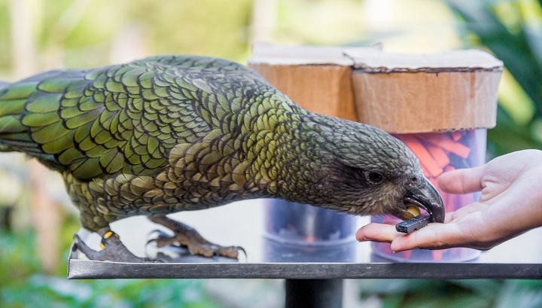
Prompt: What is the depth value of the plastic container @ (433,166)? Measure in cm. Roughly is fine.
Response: Approximately 74 centimeters

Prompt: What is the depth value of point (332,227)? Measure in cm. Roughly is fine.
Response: Approximately 79 centimeters

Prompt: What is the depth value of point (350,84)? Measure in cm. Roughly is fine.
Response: Approximately 76 centimeters

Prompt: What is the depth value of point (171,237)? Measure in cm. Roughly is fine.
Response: Approximately 79 centimeters

